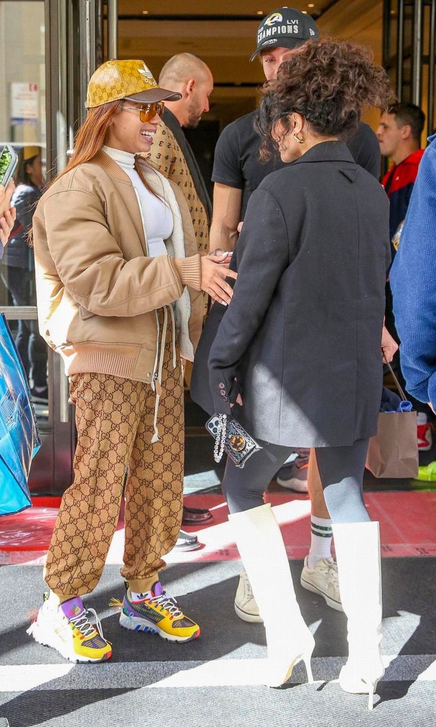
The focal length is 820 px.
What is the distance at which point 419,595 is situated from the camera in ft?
9.90

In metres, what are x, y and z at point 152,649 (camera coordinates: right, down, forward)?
(-0.21, 0.91, 2.62)

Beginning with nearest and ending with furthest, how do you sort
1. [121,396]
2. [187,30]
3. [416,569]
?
[121,396] < [416,569] < [187,30]

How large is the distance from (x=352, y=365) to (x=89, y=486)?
0.89m

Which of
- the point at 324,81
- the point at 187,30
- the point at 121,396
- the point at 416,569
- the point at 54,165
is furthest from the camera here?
the point at 187,30

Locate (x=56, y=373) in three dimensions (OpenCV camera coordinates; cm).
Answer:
(-79, 5, 401)

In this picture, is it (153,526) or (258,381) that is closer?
(258,381)

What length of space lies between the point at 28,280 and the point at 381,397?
2.24 m

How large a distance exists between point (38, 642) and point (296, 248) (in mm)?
1518

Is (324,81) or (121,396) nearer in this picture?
(324,81)

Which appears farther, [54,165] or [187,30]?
[187,30]

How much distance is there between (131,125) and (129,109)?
5 centimetres

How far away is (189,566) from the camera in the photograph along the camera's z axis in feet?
10.8

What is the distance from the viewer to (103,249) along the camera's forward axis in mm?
2320

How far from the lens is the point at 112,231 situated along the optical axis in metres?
2.40

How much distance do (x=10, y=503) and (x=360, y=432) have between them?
95cm

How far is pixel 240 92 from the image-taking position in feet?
38.3

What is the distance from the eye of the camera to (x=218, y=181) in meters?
3.00

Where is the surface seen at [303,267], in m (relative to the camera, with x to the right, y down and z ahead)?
(0.22, -0.25, 2.11)

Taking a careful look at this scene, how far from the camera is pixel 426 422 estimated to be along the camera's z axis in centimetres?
499

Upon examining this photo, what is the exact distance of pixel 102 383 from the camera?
2.46 m

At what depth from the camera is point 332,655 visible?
2.57 metres

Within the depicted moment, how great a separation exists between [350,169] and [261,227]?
1.02 ft
